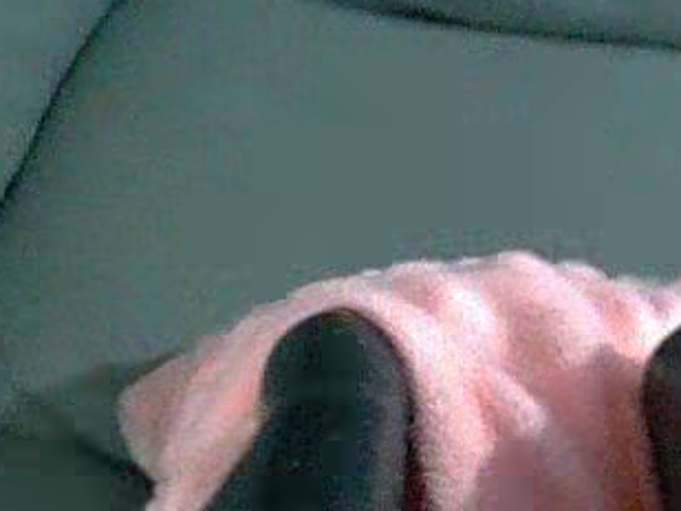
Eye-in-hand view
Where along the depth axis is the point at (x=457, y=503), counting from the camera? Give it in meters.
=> About 0.087 meters.
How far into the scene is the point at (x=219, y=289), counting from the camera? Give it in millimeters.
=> About 367 millimeters.
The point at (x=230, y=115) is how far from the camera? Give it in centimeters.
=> About 43.1 centimeters.
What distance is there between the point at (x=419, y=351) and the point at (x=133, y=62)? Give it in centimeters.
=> About 38.6 centimeters.
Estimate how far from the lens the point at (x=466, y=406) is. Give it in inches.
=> About 3.7 inches.
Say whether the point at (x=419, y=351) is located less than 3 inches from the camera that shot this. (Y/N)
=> N.
